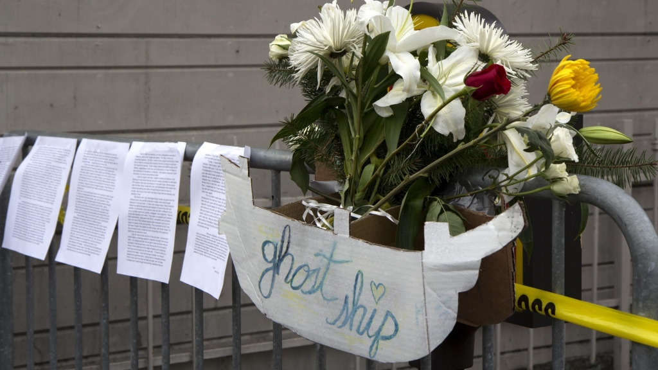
Tip to tip, the paper with black text at x=208, y=219 measures about 0.29 metres.
The flower container at x=369, y=273 and the white ribbon at x=329, y=211 are 0.14 metres apart.
Measured from the camera, the paper with black text at x=208, y=219 is 1.85 metres away.
Along the camera's viewing axis, the flower container is 1.31 metres out.
